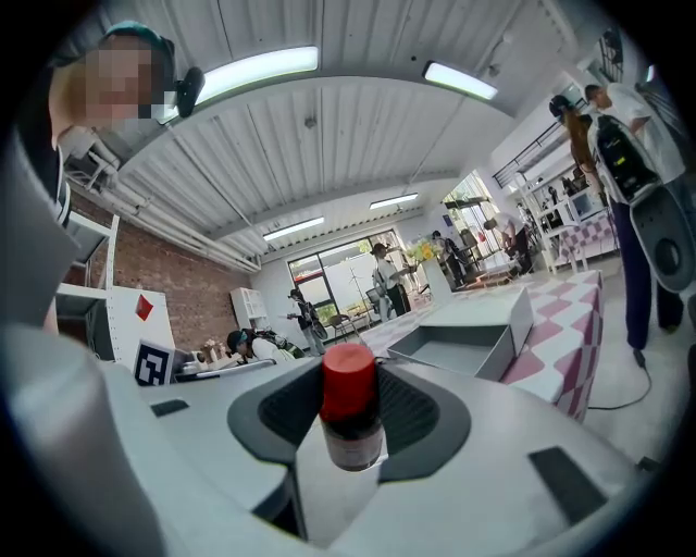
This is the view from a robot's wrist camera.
Q: Which is farther out, pixel x=356, y=276 or pixel x=324, y=194?
A: pixel x=356, y=276
Q: Which has the larger depth value, pixel x=221, y=262 or pixel x=244, y=248?
A: pixel x=244, y=248
Q: In terms of distance to the camera, which is greater: pixel x=249, y=153 or pixel x=408, y=127?
A: pixel x=408, y=127
Q: Distance of pixel x=462, y=168 from the lens?
A: 10.3 feet
Q: distance from pixel x=408, y=127 to pixel x=244, y=248?
A: 13.7 feet
